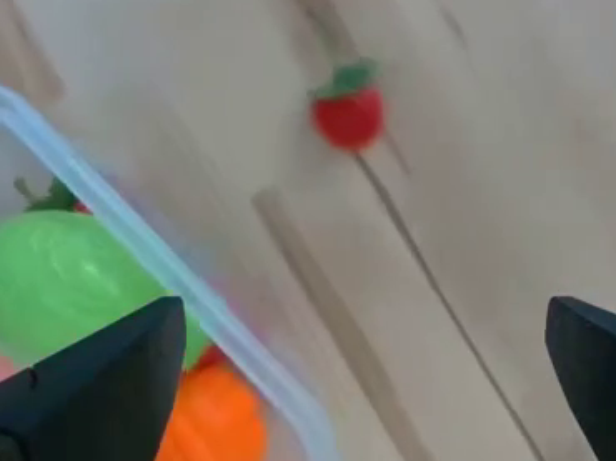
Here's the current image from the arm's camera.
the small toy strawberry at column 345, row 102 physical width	1.0 in.
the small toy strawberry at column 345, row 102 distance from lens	7.4 in.
